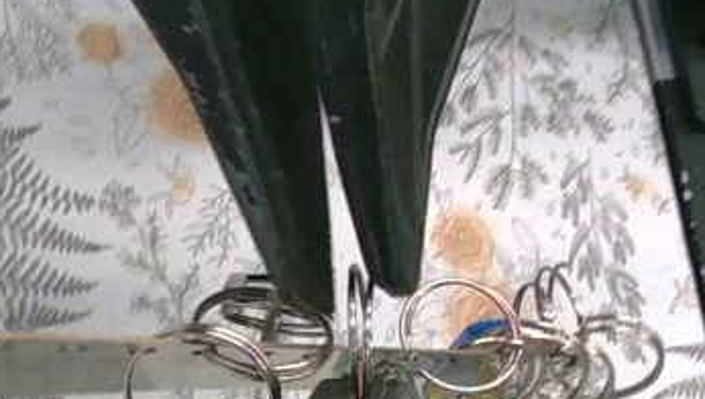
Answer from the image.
Tell me which of the surface at (x=437, y=72) and the surface at (x=394, y=155) sits nearer to the lens.
The surface at (x=394, y=155).
I want to know how far the surface at (x=595, y=239) is from the camera.
Roughly 42.5 centimeters.
Check: the surface at (x=490, y=243) nearer than 17 centimeters to camera?
No.
Taking depth into account, what's the distance between the surface at (x=131, y=110) and the surface at (x=21, y=47)?
Roughly 6.0 centimeters.
Which of the surface at (x=276, y=82) and the surface at (x=131, y=110) is the camera farther from?
The surface at (x=131, y=110).
The surface at (x=21, y=47) — depth?
Roughly 42.4 centimeters.
